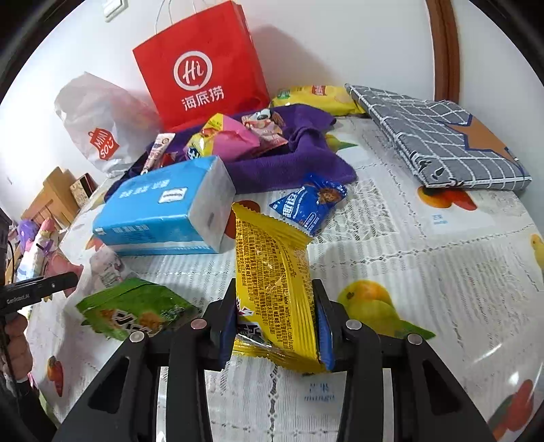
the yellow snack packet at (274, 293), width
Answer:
3.5 cm
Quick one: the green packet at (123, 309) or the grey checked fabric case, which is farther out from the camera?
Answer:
The grey checked fabric case
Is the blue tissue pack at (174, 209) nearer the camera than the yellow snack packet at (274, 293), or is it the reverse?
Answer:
The yellow snack packet
